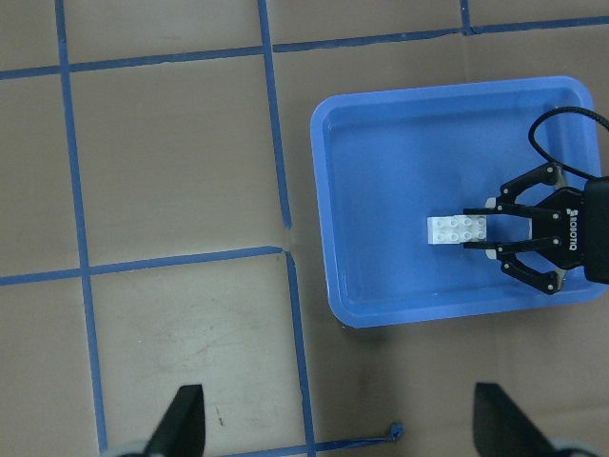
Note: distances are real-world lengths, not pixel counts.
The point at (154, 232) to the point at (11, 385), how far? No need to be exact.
roughly 24 cm
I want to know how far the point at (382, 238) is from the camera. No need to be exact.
roughly 53 cm
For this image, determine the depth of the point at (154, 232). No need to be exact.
roughly 52 cm
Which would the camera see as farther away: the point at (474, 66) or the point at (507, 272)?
the point at (474, 66)
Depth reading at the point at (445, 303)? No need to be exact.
roughly 51 cm
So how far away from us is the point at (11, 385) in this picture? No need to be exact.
roughly 51 cm
